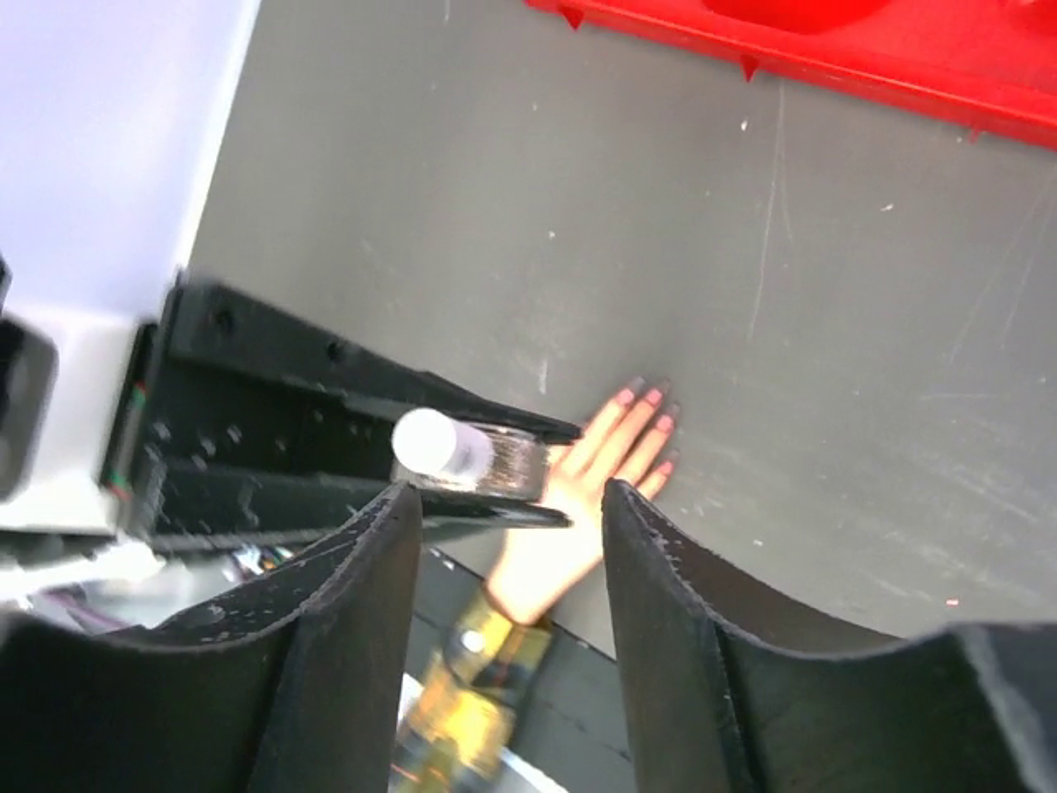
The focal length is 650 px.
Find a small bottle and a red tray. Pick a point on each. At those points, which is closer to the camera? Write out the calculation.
Small bottle: at (438, 446), depth ~ 15.8 cm
Red tray: at (985, 61), depth ~ 39.5 cm
Compare the depths: 15.8 < 39.5
Closer: small bottle
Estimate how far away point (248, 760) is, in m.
0.06
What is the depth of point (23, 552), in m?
0.25
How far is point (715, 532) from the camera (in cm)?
46.7
